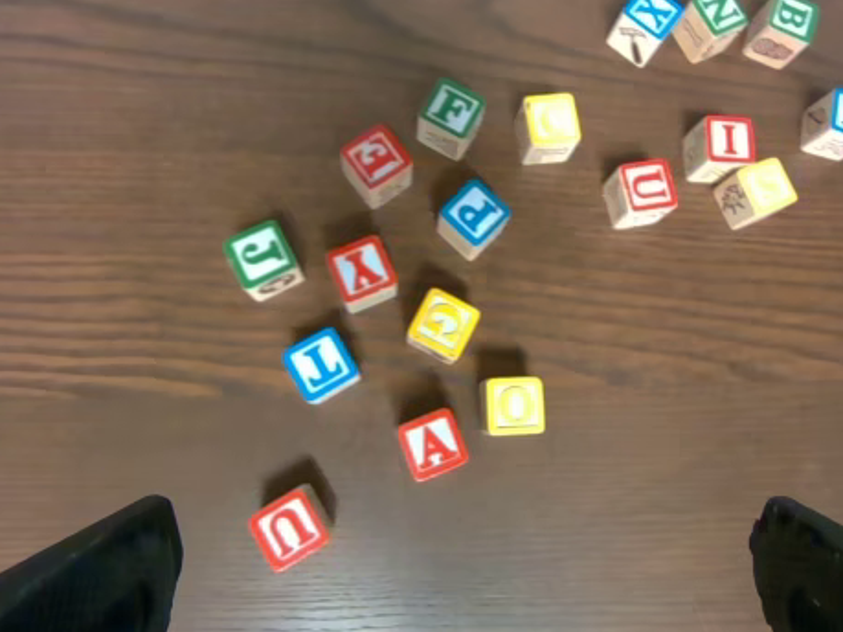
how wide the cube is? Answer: 3.1 cm
